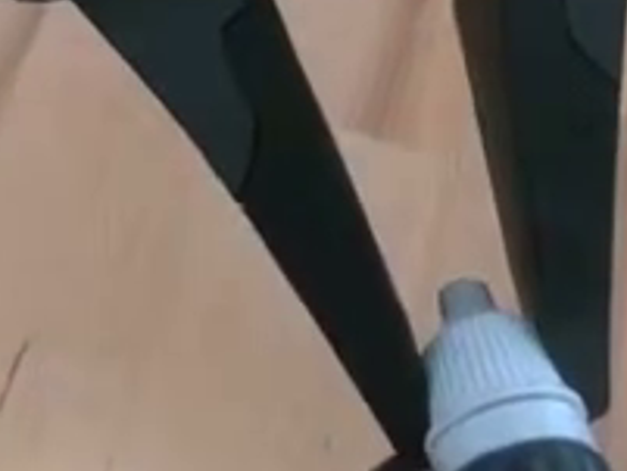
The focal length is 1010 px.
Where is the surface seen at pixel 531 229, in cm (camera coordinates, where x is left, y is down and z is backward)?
(-2.3, -0.1, -10.4)

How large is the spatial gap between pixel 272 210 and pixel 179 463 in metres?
0.107

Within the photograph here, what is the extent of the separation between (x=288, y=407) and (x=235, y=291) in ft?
0.087

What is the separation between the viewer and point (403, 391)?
4.16 inches

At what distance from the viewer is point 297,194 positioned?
0.325 feet

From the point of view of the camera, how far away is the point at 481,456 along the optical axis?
0.095 meters

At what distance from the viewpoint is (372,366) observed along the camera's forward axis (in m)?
0.105

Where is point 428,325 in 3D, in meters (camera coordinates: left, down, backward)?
(-0.025, 0.019, -0.211)

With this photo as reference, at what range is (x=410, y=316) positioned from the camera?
0.212m

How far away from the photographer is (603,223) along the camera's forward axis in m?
0.103

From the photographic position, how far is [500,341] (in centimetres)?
10.5

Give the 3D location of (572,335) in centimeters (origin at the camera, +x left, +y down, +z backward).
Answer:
(-2.8, 1.1, -10.5)

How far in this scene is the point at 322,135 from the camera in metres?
0.098

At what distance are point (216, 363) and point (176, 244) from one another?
27 millimetres

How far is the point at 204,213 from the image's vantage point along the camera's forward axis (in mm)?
217
